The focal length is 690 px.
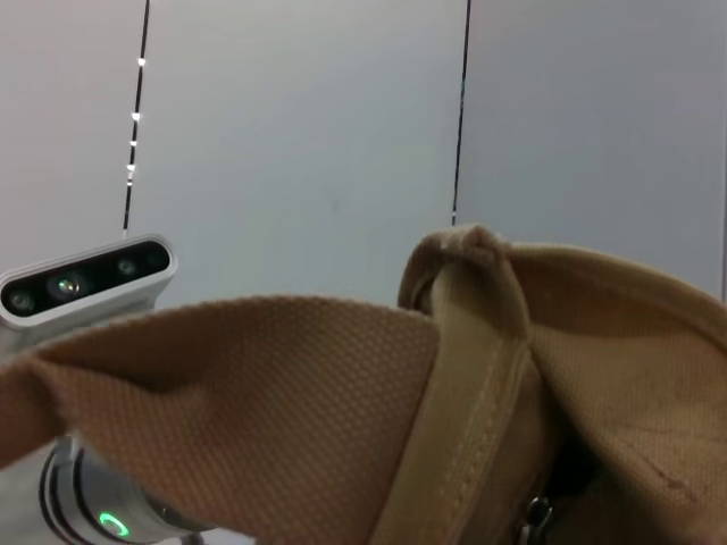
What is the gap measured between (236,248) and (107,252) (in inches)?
23.39

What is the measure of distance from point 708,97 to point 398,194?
373mm

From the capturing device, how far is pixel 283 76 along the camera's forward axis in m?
0.824

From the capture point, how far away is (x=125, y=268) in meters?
0.220

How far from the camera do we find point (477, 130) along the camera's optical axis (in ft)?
2.940

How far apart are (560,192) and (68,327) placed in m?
0.651

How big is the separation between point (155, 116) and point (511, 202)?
0.425 metres

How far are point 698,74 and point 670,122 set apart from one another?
0.158 ft

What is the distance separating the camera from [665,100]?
68.0 cm

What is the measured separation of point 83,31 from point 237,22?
0.168 metres

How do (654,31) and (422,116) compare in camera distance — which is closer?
(654,31)

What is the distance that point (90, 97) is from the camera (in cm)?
74.4

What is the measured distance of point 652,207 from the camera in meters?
0.681

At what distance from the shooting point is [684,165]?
657mm

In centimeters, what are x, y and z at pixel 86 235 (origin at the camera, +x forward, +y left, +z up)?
(74.5, 30.6, 4.1)

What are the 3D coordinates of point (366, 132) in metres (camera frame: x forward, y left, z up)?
(0.866, 0.006, 0.179)

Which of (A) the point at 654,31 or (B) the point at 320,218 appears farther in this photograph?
(B) the point at 320,218

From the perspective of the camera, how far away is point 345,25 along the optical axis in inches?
33.59

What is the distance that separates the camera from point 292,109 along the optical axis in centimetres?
82.9

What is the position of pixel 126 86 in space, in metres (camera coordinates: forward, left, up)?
(0.758, 0.267, 0.204)
